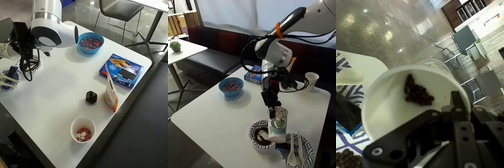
Please tell me whether the cup at 386,105 or the point at 476,101 is farther from the camera.

The point at 476,101.

Please tell me whether the point at 442,27 or the point at 361,25 is farther from the camera.

The point at 442,27.

Please tell me whether the point at 452,61 or the point at 340,27 is farther from the camera.

The point at 452,61.

